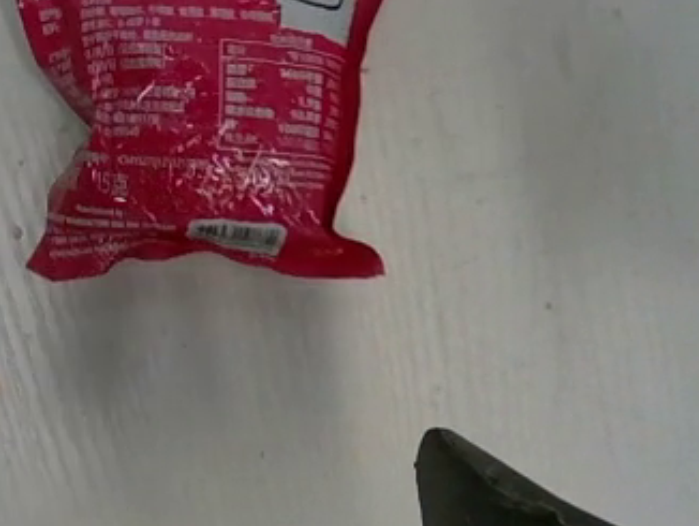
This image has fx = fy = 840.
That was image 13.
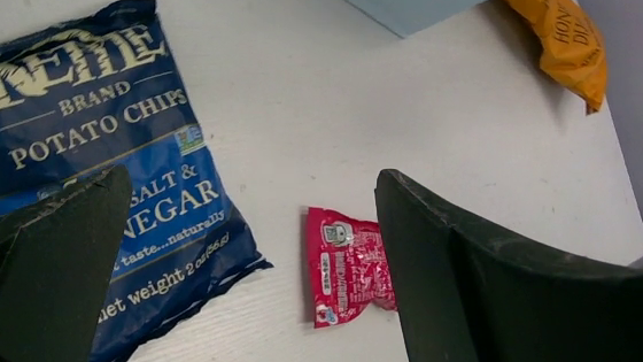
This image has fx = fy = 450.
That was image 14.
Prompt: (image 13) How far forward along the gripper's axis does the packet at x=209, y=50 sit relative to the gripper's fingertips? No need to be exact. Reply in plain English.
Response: The along-axis distance from the fingertips to the packet at x=209, y=50 works out to 8 cm.

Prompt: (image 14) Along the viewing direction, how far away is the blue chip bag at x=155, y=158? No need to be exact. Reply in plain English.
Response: Looking through the camera, the blue chip bag at x=155, y=158 is about 27 cm away.

